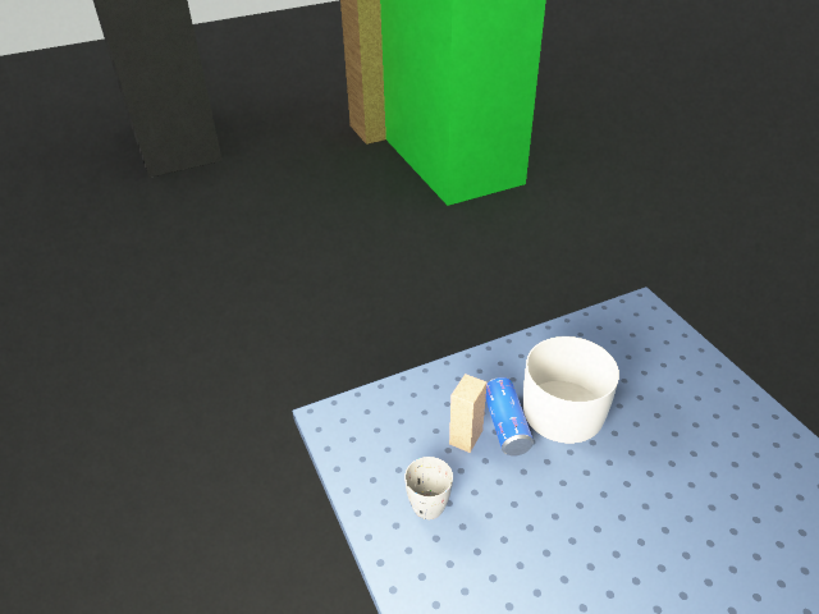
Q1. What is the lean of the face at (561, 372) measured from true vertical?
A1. approximately 5°

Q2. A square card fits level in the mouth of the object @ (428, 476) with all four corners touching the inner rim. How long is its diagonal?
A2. approximately 68 millimeters

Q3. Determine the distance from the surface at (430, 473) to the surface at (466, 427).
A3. approximately 95 millimeters

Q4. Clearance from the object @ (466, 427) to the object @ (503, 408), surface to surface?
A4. approximately 16 millimeters

